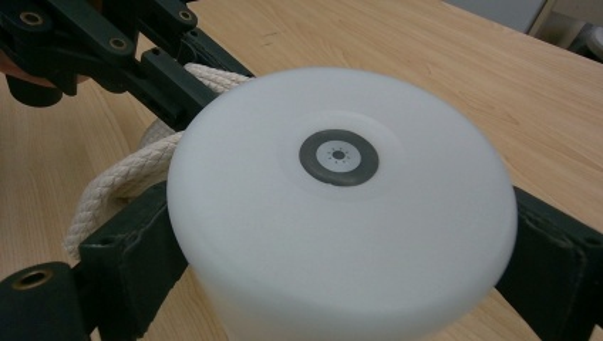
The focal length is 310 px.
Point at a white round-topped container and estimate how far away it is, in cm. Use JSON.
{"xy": [349, 246], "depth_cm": 5.5}
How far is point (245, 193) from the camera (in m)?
0.06
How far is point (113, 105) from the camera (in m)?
0.28
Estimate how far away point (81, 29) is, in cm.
9.8
